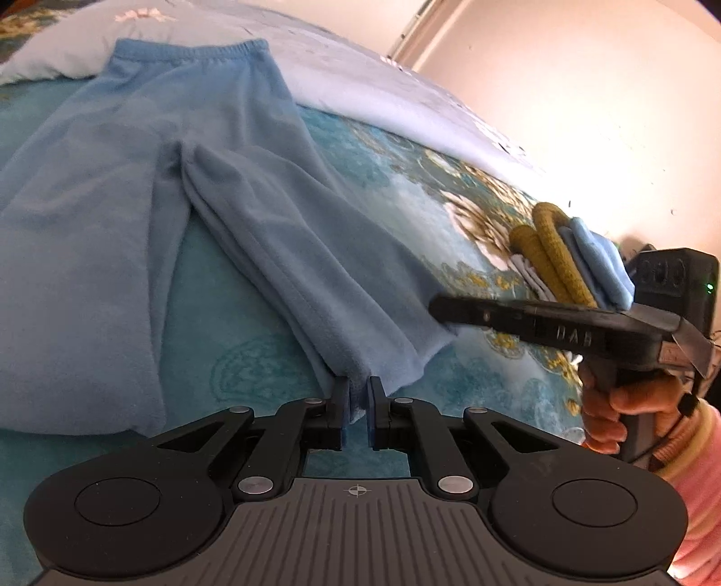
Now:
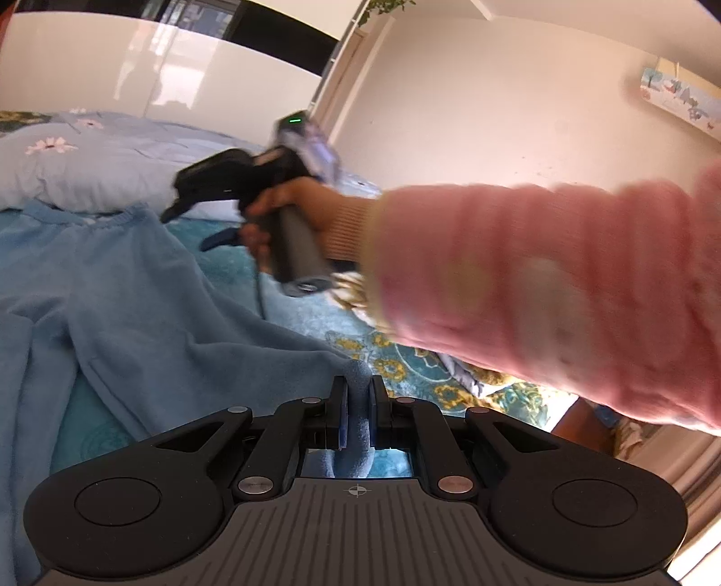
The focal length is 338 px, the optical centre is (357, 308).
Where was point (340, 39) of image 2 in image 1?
out of view
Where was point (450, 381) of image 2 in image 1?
hidden
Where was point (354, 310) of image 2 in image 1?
[476, 244]
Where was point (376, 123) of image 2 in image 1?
[475, 49]
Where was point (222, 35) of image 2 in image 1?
out of view
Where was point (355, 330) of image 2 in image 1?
[479, 266]
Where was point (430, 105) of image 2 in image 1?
[535, 47]
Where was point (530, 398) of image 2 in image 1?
hidden
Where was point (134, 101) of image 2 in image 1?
out of view
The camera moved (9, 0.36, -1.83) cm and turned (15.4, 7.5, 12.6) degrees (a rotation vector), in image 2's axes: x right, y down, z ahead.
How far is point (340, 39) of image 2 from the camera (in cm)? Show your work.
In image 1: out of view, so can't triangulate
Depth by eye ≈ 166.8 cm
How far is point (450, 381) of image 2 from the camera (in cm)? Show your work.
In image 1: hidden, so can't triangulate
Depth by eye ≈ 39.0 cm
